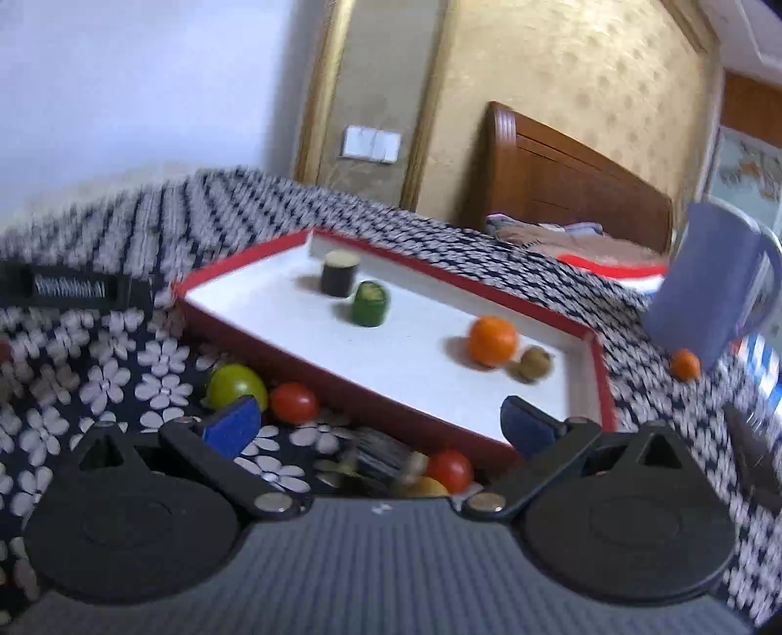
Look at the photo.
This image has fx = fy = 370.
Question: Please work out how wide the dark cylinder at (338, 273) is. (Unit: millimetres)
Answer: approximately 31 millimetres

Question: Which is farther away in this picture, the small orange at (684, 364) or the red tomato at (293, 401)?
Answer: the small orange

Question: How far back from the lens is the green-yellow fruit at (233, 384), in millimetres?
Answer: approximately 189 millimetres

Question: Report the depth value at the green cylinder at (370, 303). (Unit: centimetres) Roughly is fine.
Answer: approximately 30 centimetres

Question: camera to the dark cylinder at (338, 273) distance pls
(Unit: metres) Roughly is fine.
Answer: approximately 0.32 metres

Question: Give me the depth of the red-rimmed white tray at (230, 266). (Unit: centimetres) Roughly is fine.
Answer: approximately 29 centimetres

